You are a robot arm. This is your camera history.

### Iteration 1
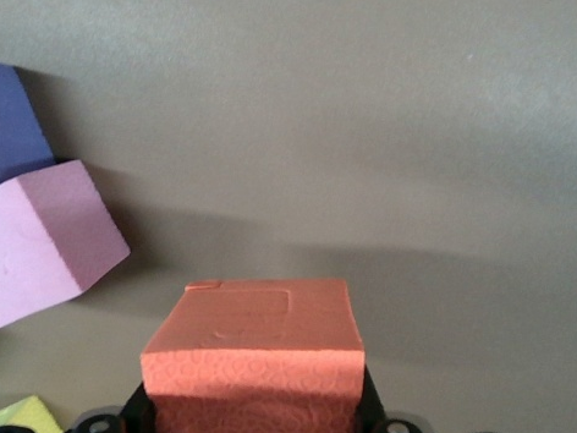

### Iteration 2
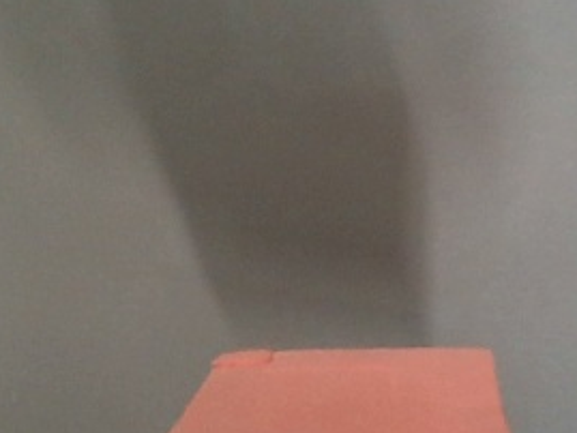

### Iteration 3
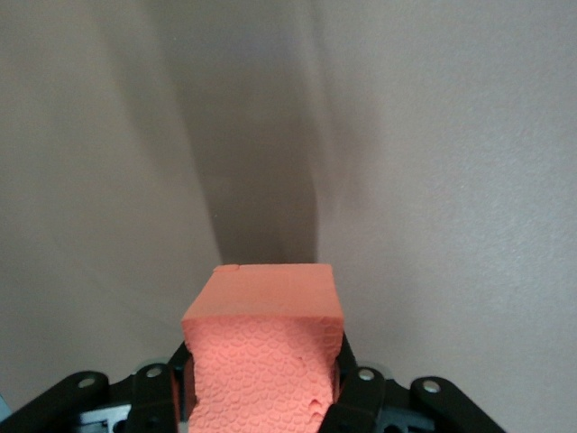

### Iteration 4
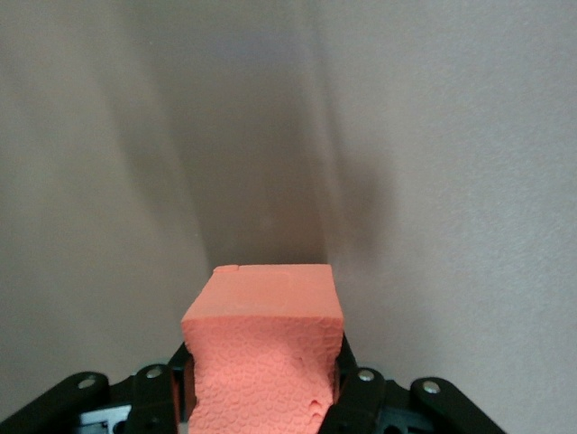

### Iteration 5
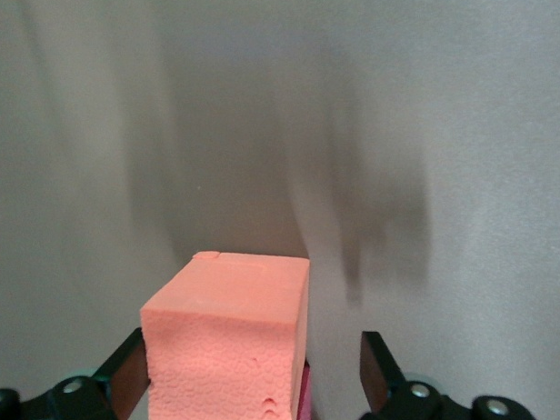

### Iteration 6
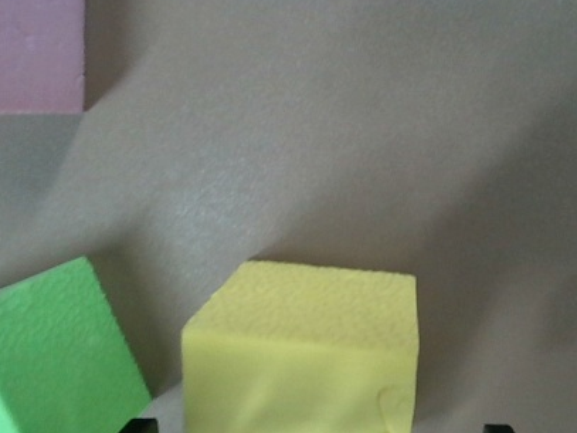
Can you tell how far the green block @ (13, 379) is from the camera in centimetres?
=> 16.1
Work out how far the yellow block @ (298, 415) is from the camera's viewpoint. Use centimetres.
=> 13.9
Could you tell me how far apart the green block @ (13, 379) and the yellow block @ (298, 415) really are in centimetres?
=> 8.2
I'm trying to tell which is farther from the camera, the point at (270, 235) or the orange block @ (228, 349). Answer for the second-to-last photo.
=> point at (270, 235)
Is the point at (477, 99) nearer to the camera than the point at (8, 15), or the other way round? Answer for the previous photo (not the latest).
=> point at (477, 99)
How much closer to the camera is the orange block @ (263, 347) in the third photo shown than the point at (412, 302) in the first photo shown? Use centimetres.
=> 14.6
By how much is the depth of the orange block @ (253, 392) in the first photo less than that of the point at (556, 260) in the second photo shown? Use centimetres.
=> 10.3
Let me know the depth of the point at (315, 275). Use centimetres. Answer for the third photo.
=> 16.8
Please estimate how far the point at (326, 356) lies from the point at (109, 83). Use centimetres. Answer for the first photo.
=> 19.5
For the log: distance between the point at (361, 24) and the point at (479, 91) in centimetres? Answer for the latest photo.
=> 4.3
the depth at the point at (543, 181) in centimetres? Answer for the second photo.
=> 22.3
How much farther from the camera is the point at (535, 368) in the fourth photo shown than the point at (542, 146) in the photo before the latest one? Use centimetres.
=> 3.8
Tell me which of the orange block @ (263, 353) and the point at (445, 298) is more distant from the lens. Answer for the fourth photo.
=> point at (445, 298)
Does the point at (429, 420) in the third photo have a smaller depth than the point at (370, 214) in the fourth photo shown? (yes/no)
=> Yes.
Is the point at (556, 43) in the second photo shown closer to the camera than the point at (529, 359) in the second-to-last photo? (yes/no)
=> No.
